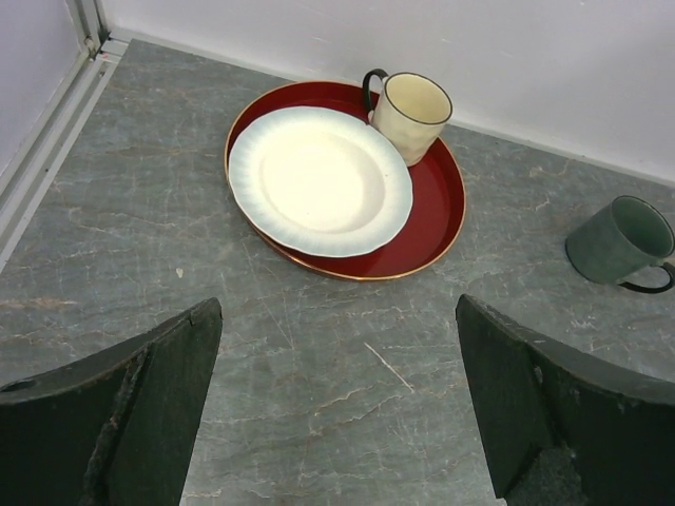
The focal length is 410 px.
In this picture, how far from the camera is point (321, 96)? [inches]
Its depth is about 22.4 inches.

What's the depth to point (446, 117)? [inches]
About 19.8 inches from the camera.

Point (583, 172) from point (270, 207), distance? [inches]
My estimate is 20.9 inches.

